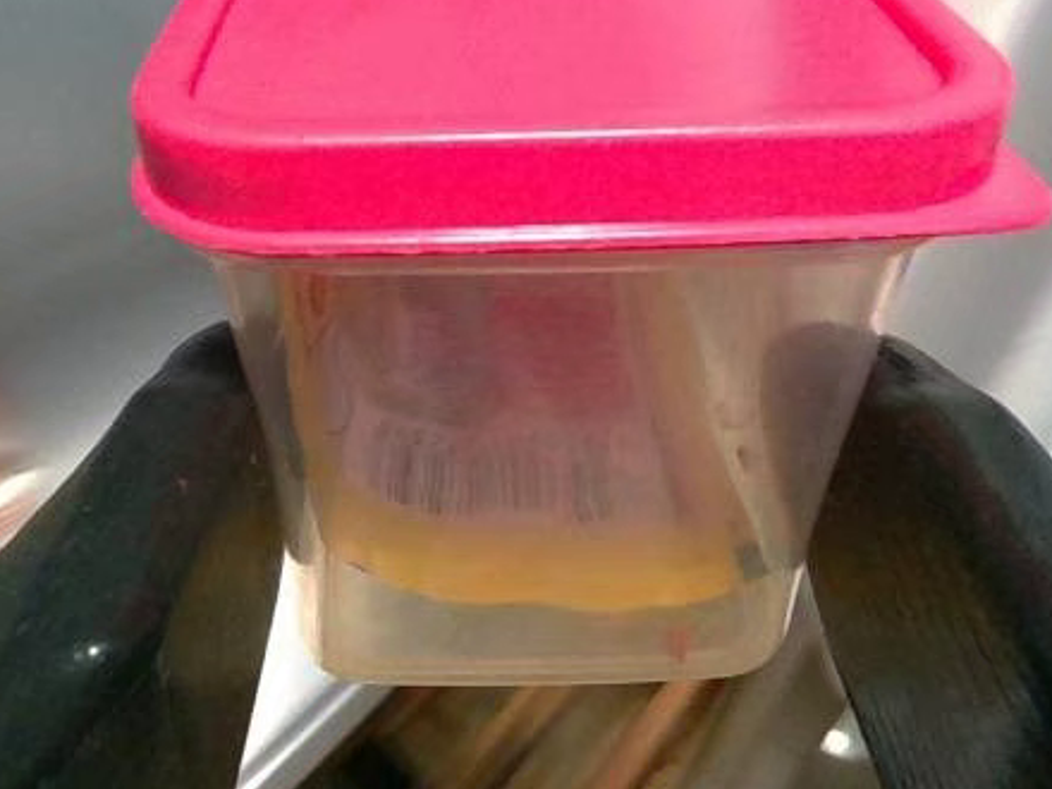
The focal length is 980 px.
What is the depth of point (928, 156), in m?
0.062
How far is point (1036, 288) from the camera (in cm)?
17.4
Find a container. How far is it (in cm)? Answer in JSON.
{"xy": [560, 142], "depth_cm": 6.1}
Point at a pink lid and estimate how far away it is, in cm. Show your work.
Location: (565, 39)
Edge pixels: (150, 52), (970, 33)
Apparent span = √((970 - 150)² + (52 - 33)²) = 820 px
Actual span ≈ 6.3 cm
Depth = focal length · actual span / apparent span = 980 · 6.3 / 820 = 7.5 cm
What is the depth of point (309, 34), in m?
0.081
